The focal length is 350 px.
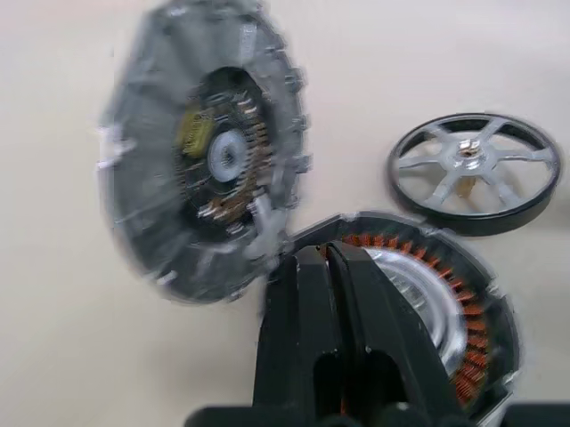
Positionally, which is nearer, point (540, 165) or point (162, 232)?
point (162, 232)

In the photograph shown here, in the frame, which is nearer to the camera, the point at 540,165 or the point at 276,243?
the point at 276,243

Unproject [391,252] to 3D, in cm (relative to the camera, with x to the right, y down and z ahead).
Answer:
(4.6, 1.3, 15.0)

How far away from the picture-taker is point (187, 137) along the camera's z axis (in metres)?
0.092

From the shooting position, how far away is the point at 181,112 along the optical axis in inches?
3.40

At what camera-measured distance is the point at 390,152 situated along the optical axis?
22.0 cm

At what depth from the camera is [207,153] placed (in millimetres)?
102

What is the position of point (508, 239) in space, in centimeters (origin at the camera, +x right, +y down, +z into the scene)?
(11.9, 1.0, 18.5)

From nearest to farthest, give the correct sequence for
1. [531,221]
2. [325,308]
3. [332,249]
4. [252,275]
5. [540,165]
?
[325,308], [332,249], [252,275], [531,221], [540,165]

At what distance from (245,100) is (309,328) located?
0.257ft

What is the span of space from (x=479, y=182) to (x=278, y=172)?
0.417 ft

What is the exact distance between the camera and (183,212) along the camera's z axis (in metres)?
0.093

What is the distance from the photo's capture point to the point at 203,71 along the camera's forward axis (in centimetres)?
9.0

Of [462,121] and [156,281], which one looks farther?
[462,121]

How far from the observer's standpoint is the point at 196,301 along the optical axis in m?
0.101

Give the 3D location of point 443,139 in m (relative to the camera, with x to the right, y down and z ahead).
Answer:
(0.092, -0.048, 0.201)

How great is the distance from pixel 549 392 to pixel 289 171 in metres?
0.138

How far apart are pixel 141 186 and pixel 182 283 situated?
2.9 centimetres

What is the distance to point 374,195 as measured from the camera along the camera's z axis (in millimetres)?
197

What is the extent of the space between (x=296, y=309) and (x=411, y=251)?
0.101 m

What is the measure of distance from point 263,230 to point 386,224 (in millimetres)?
65

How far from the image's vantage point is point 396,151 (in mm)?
207

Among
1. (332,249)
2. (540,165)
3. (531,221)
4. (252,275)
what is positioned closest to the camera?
(332,249)
